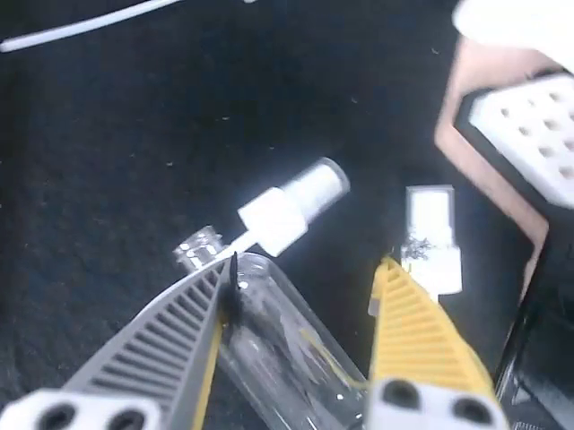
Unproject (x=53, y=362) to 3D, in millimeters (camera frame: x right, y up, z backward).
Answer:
(-115, -79, -210)

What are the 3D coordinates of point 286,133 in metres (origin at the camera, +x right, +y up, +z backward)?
(0.004, 0.035, -0.187)

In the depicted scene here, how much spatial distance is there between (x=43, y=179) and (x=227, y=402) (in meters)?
0.14

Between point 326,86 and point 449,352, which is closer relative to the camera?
point 449,352

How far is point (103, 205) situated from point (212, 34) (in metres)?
0.10

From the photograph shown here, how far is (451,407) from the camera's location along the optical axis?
7.4 centimetres

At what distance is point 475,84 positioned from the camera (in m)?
0.17

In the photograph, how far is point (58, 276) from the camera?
0.21 m

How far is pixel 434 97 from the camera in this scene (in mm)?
177

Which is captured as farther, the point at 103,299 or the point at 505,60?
the point at 103,299

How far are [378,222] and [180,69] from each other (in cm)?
11.7

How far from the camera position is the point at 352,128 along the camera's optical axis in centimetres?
18.3

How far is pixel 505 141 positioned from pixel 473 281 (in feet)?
0.20

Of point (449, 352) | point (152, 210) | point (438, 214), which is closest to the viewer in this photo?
point (449, 352)

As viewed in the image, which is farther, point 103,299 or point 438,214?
point 103,299

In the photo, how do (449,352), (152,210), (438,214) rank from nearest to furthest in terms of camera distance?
(449,352) < (438,214) < (152,210)

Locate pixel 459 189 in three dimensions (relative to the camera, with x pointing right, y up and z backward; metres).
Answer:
(0.079, 0.009, -0.177)

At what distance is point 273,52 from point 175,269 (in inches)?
4.42

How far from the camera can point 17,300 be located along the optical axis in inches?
8.33

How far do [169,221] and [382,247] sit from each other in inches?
3.99

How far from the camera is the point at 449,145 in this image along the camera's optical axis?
177 millimetres

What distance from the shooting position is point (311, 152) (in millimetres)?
186

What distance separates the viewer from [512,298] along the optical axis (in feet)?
0.58
